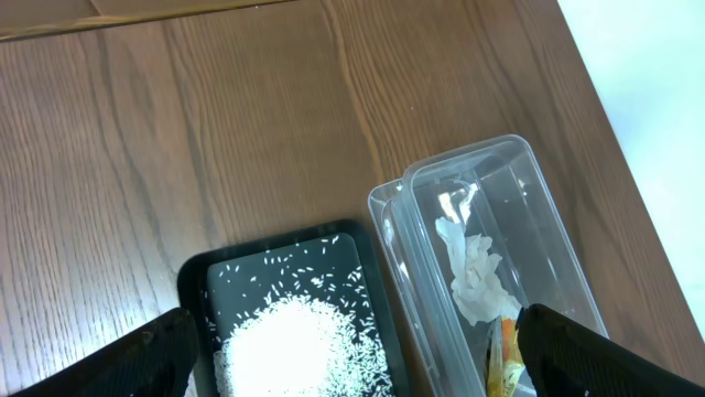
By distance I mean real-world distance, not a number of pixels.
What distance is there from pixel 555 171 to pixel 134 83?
1.728ft

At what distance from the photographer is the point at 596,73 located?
51.2cm

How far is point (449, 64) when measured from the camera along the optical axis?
476mm

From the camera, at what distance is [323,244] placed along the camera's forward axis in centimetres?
39.4

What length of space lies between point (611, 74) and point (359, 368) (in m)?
0.511

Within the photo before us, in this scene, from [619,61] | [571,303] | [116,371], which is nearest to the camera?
[116,371]

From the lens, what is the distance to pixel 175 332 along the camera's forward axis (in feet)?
0.273

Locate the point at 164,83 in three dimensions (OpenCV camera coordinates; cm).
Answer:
(-21.5, -13.1, 40.1)

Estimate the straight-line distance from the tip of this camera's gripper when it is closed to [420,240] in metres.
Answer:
0.247

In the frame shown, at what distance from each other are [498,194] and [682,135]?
0.814ft

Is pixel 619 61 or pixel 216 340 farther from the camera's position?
pixel 619 61

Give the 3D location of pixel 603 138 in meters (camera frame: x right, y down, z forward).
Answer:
(0.350, -0.086, 0.499)

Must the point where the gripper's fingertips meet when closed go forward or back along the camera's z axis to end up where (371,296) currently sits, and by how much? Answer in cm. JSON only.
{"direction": "forward", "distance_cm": 29.6}

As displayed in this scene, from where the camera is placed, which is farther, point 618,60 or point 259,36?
point 618,60

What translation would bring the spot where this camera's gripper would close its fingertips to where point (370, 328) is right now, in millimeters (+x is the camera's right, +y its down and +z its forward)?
(18, 104, 289)

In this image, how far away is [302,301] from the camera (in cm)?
37.8

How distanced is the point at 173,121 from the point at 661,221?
0.632 metres

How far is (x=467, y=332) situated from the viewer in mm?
386

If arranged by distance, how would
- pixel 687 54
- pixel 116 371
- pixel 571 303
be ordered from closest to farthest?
pixel 116 371, pixel 571 303, pixel 687 54

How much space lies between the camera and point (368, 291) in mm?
392

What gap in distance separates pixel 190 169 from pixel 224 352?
194 mm

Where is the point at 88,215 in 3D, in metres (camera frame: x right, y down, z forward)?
(-0.272, 0.016, 0.361)

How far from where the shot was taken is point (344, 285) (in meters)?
0.389

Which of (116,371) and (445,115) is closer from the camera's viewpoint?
(116,371)

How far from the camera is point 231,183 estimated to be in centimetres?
39.3

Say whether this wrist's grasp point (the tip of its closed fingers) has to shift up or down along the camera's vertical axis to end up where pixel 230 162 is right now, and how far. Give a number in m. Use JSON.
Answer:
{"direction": "up", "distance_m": 0.074}

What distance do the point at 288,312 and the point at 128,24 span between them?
37.3 centimetres
